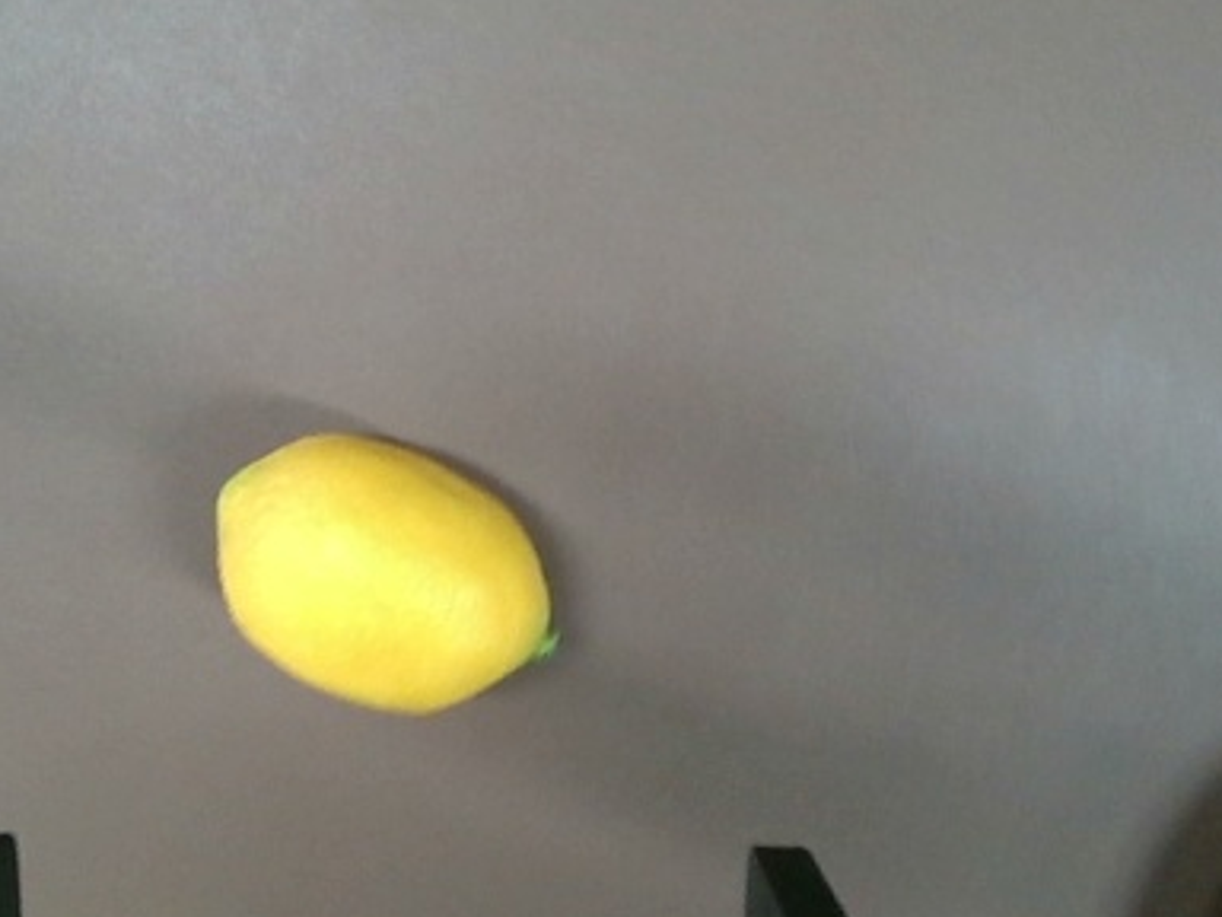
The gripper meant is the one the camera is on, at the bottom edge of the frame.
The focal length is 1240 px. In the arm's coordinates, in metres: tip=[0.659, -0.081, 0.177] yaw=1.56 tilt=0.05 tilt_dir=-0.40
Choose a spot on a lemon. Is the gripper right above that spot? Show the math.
Lemon: pixel (377, 574)
Where the gripper would land: (429, 626)
Offset right in the image ≈ -0.012 m
Offset up in the image ≈ 0.013 m
Image right, in the arm's axes = (cos(yaw), sin(yaw)) = (cos(1.56), sin(1.56)) = (0.011, 1.000)
Image up, in the arm's axes = (-sin(yaw), cos(yaw)) = (-1.000, 0.011)
Move = offset right × image right + offset up × image up = -0.012 × (0.011, 1.000) + 0.013 × (-1.000, 0.011) = (-0.013, -0.012) m
Target = tip + move = (0.659, -0.081) + (-0.013, -0.012) = (0.646, -0.093) m
Length of the move = √((-0.013)² + (-0.012)²) = 0.018 m
Lined up (within 0.02 m)? 0.018 < 0.02, so yes
